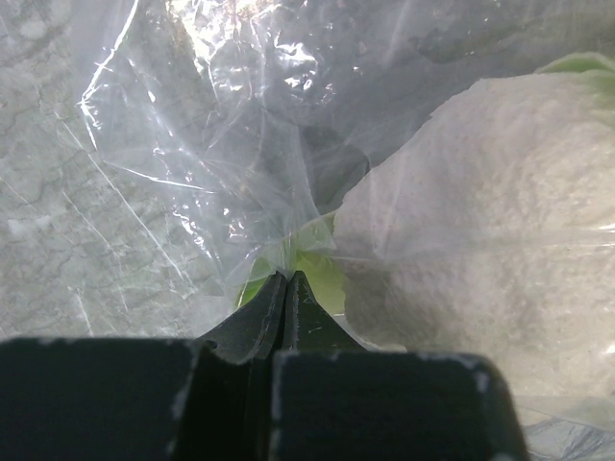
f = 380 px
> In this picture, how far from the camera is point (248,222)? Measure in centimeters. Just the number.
17.0
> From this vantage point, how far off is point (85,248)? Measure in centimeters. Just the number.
18.0
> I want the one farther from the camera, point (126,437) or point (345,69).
point (345,69)
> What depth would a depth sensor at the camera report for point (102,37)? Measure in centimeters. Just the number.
13.2
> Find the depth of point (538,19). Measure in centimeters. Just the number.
12.6
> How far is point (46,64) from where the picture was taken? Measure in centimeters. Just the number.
13.7
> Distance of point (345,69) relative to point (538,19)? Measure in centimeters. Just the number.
6.6
